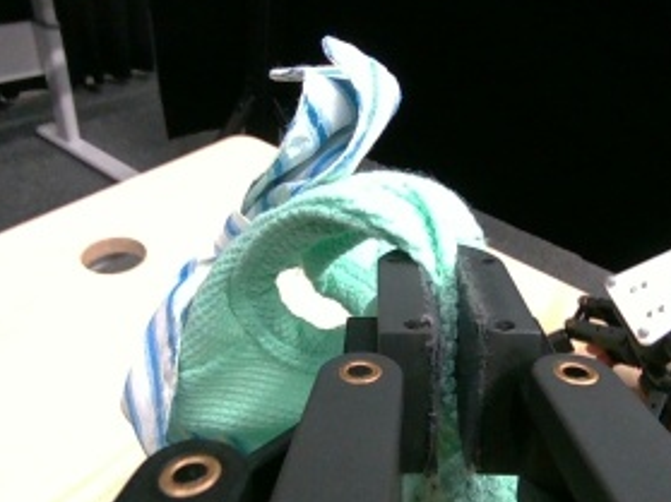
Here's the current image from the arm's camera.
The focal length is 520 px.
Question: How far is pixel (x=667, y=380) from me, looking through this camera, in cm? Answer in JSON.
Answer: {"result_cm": 30.4}

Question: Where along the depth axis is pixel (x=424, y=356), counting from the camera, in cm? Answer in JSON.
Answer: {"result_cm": 7.7}

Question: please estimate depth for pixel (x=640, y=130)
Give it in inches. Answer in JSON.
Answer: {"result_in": 29.8}

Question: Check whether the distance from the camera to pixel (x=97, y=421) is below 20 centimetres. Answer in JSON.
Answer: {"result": false}

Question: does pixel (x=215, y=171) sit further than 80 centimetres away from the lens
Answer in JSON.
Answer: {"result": false}

